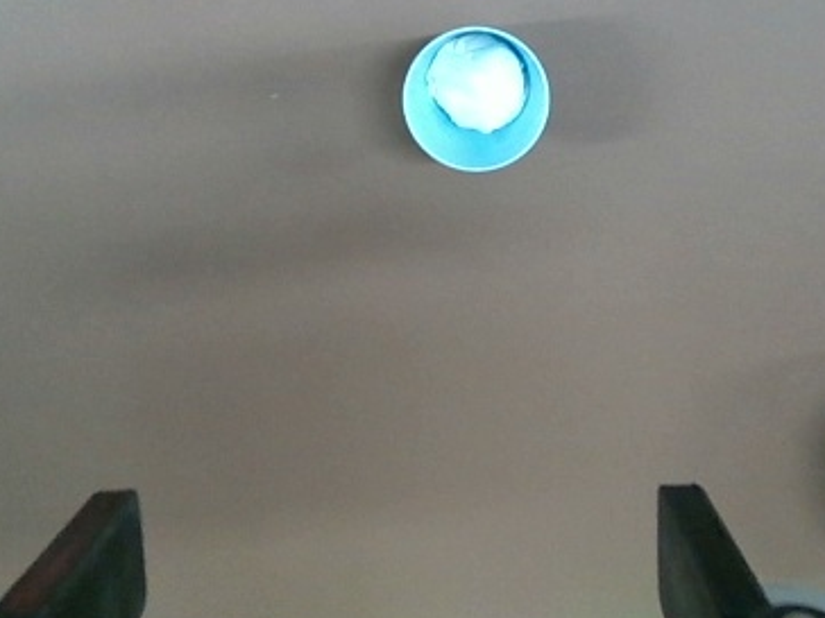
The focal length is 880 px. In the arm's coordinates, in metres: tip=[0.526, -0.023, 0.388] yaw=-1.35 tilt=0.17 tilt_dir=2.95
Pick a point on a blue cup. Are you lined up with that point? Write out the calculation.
Blue cup: pixel (472, 152)
Where the gripper would land: (478, 112)
Offset right in the picture ~ -0.004 m
Offset up in the picture ~ -0.022 m
Picture right, in the arm's axes = (cos(yaw), sin(yaw)) = (cos(-1.35), sin(-1.35)) = (0.219, -0.976)
Picture up, in the arm's axes = (-sin(yaw), cos(yaw)) = (0.976, 0.219)
Move = offset right * picture right + offset up * picture up = -0.004 * (0.219, -0.976) + (-0.022) * (0.976, 0.219) = (-0.022, -0.001) m
New position = tip + move = (0.526, -0.023) + (-0.022, -0.001) = (0.504, -0.024) m
Distance to move = sqrt((-0.022)**2 + (-0.001)**2) = 0.022 m
Lined up (within 0.02 m)? 0.022 >= 0.02, so no
